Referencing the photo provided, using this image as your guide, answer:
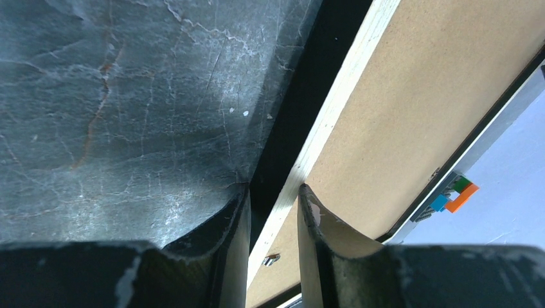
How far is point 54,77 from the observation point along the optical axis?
0.069m

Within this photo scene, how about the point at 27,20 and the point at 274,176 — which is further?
the point at 274,176

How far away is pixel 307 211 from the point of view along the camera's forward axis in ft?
0.337

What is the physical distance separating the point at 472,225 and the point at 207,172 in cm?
76.4

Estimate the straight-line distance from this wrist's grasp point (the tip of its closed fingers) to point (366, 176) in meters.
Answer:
0.121

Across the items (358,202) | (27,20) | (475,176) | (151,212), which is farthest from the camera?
(475,176)

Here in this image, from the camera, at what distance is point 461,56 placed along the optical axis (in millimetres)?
198

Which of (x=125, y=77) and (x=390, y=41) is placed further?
(x=390, y=41)

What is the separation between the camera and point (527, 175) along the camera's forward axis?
0.610m

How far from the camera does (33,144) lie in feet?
0.247

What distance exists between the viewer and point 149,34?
7.5cm

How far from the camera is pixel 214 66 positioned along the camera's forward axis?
0.093m

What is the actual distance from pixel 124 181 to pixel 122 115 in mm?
28

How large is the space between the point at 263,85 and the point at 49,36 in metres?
0.067

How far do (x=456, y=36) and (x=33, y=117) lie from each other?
0.706ft

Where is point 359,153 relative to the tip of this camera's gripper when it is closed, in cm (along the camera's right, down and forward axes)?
(6.1, -1.9, 4.9)

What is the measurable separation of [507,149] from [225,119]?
751 mm

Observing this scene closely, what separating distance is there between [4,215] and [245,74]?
0.087 meters

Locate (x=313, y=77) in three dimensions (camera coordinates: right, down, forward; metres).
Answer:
(0.015, -0.032, 0.113)

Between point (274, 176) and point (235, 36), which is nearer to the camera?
point (235, 36)

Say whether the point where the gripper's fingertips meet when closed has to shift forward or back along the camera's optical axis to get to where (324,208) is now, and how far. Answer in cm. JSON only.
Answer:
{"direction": "back", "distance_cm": 4.4}

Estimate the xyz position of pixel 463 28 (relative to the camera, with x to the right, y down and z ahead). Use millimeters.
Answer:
(117, -79, 173)

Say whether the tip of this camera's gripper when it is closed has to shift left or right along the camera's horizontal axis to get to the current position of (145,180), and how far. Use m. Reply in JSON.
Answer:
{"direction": "left", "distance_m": 0.049}

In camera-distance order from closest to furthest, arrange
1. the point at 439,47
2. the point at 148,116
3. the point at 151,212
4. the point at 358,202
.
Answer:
the point at 148,116
the point at 151,212
the point at 439,47
the point at 358,202

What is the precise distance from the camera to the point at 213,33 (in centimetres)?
8.6

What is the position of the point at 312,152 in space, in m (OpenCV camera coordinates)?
(0.016, -0.001, 0.129)

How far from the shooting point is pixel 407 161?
28.2 centimetres
